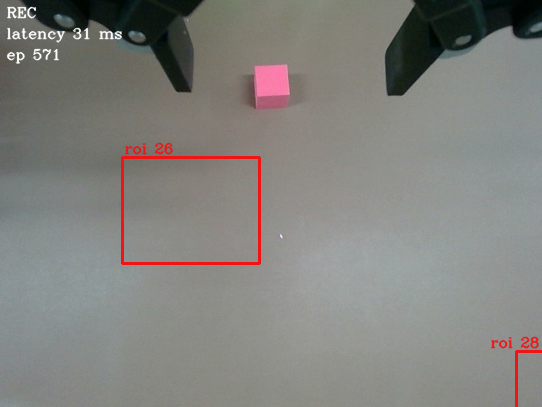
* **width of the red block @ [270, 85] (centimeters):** 6.4
